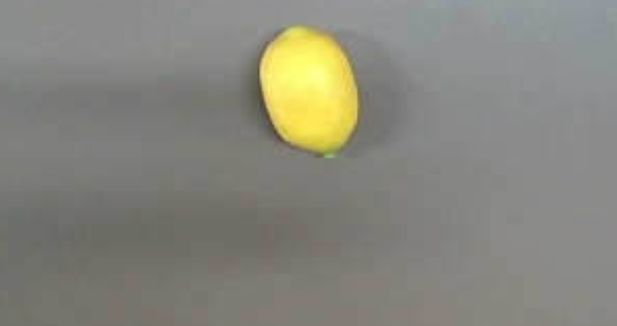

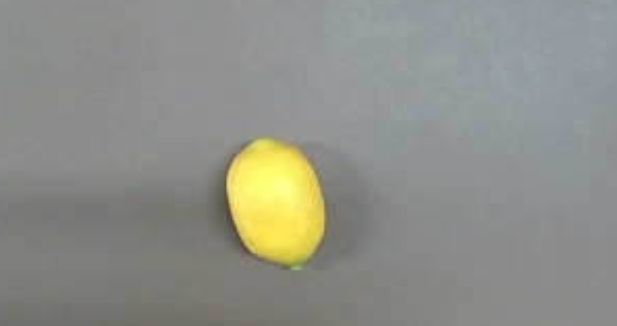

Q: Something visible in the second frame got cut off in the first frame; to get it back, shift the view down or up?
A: Up
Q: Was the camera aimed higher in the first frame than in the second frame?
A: No
